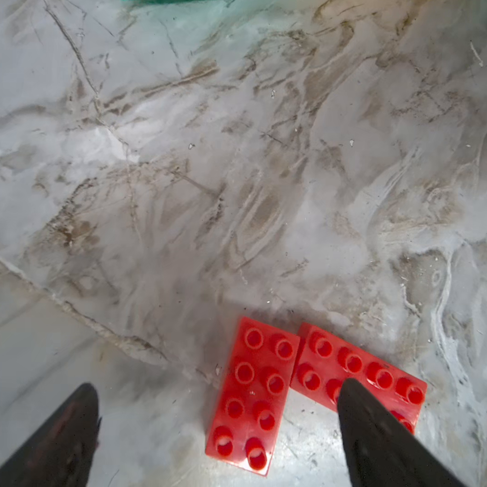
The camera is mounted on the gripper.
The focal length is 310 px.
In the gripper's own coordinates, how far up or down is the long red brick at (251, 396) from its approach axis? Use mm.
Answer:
54 mm down
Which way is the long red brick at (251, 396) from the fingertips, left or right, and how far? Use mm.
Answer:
17 mm to the right
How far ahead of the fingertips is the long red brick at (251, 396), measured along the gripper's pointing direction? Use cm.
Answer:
3.8 cm
